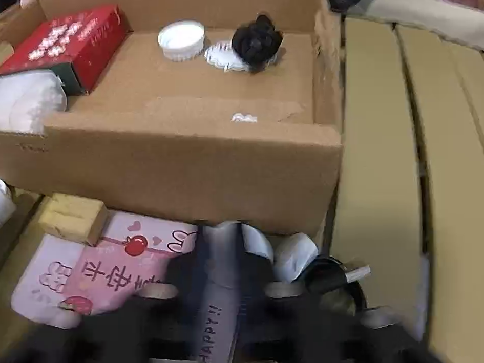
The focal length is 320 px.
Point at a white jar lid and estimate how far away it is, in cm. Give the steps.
Position in the image: (181, 40)
Edge pixels: (158, 43), (205, 39)
Size in pixels = √((205 − 158)² + (43 − 39)²) = 47 px
Actual size ≈ 4.1 cm
Depth = focal length × actual size / size in pixels = 320 × 4.1 / 47 = 27.9 cm
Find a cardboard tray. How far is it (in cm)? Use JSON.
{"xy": [173, 164], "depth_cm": 12.3}
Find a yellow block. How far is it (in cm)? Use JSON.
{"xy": [74, 218], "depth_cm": 14.2}
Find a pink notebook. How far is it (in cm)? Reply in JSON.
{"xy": [102, 272], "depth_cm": 13.0}
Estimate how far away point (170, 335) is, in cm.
6.9
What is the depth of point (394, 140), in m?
0.19
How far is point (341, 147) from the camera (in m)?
0.10
